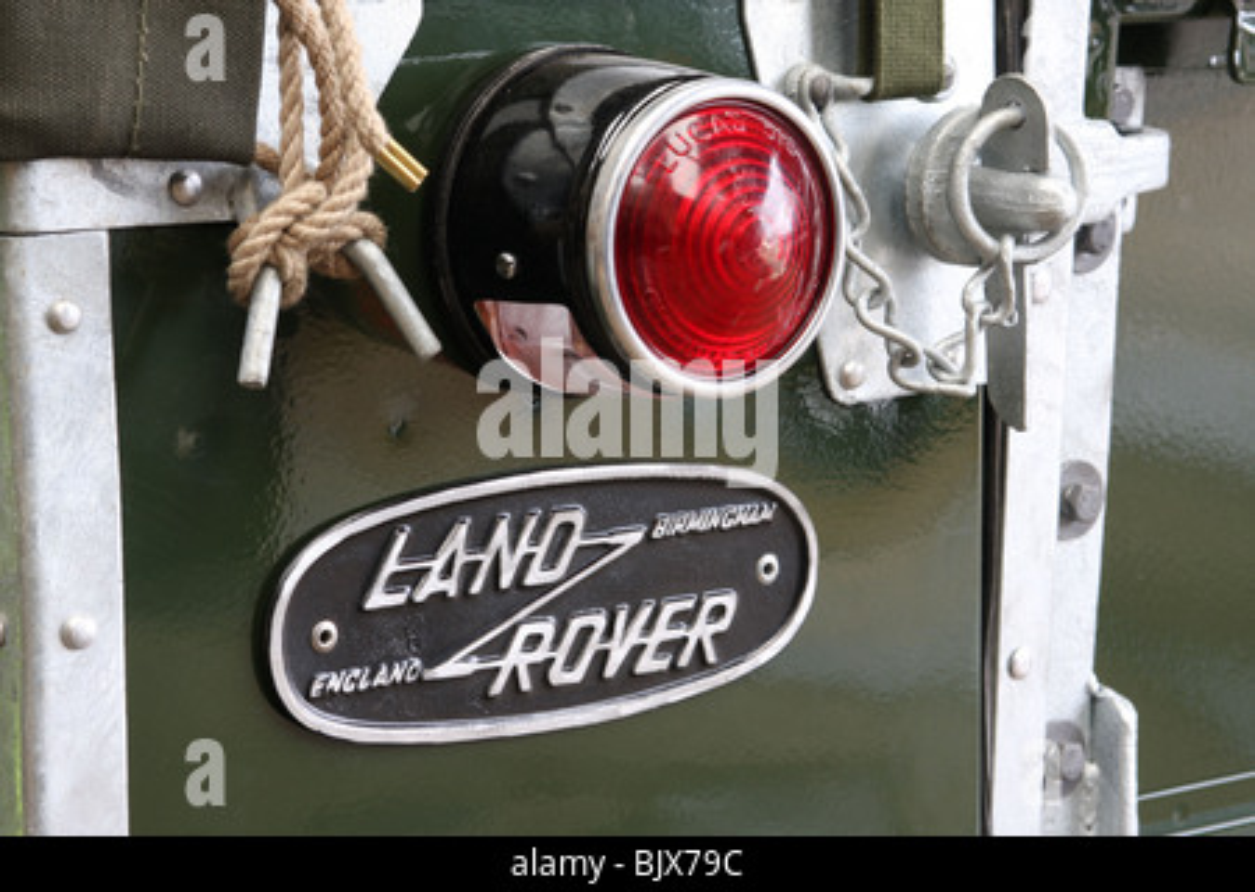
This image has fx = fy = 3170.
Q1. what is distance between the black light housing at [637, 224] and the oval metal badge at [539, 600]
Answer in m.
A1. 0.11 m.

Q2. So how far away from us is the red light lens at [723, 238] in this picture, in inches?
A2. 26 in.

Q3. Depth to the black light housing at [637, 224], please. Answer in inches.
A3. 25 in.

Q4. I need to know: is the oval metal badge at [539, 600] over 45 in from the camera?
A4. No.

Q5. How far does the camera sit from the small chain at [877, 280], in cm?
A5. 73 cm.

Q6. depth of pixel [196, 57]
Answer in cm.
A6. 64 cm.

